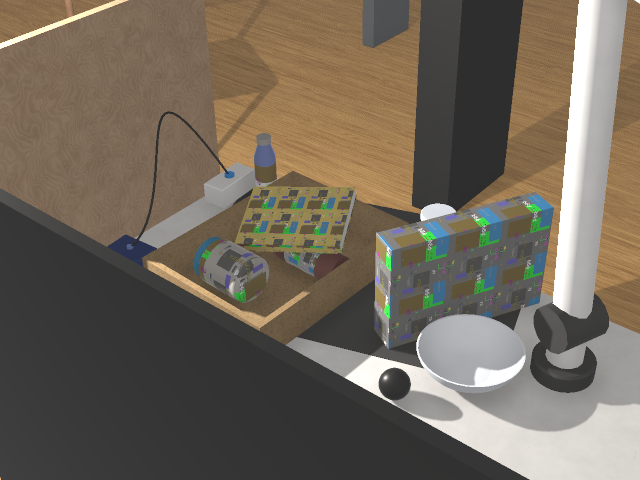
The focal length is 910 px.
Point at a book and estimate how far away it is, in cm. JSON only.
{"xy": [297, 219], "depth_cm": 169.0}
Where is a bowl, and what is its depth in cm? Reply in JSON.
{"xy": [470, 353], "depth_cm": 153.1}
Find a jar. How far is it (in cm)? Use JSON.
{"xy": [231, 269], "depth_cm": 161.0}
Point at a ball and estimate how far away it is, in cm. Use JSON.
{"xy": [394, 384], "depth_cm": 142.1}
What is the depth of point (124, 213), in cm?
195.6
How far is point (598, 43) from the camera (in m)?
1.17
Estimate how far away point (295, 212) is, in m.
1.70
